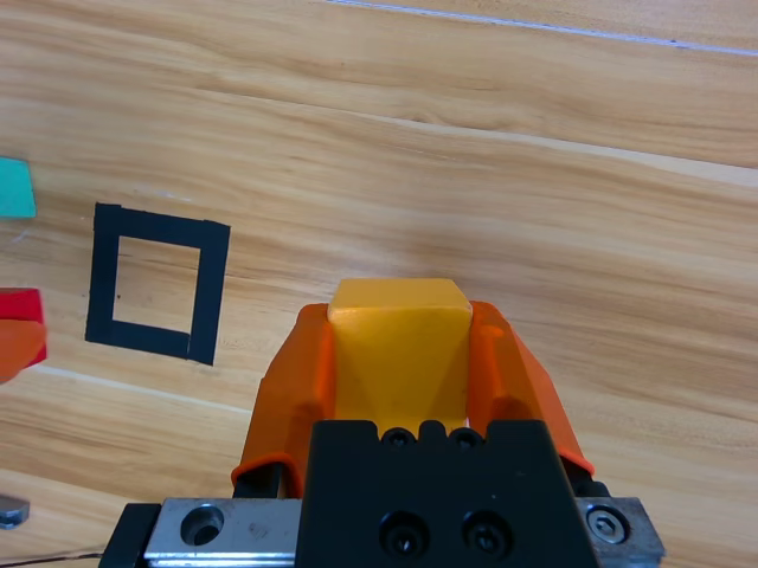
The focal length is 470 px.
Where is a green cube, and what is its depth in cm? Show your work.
Position in the image: (15, 187)
Endpoints: (18, 160), (18, 218)
Apparent size = 218 - 160 = 58 px
Actual size ≈ 4.2 cm
Distance = focal length × actual size / apparent size = 470 × 4.2 / 58 = 34.0 cm
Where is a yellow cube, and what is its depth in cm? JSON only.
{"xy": [398, 350], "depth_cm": 13.6}
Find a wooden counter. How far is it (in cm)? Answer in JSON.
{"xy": [533, 214], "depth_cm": 30.0}
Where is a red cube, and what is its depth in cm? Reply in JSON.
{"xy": [18, 307], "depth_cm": 23.8}
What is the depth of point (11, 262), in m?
0.345
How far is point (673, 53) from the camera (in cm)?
27.8
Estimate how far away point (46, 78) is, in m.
0.324
